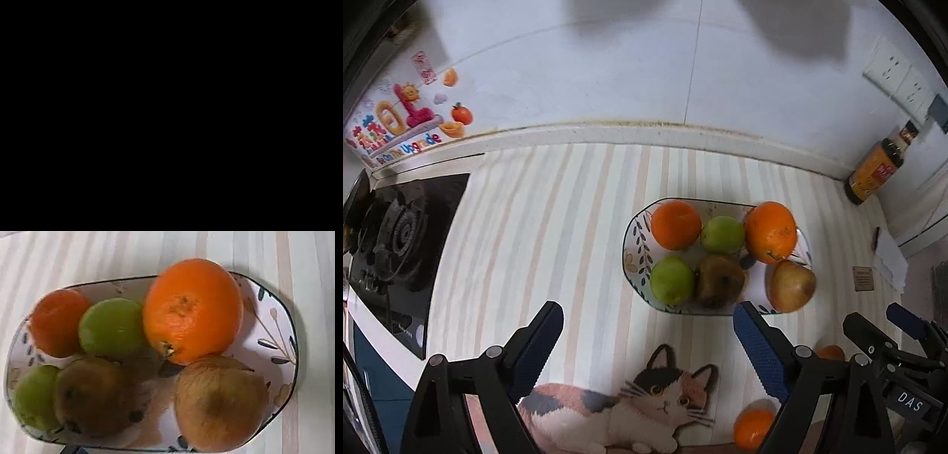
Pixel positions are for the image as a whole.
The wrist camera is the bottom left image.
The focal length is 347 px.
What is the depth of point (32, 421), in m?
0.254
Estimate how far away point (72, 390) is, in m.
0.233
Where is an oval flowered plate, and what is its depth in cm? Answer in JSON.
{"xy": [289, 332], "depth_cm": 27.3}
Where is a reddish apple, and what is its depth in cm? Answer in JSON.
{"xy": [220, 401], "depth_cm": 20.8}
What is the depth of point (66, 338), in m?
0.284
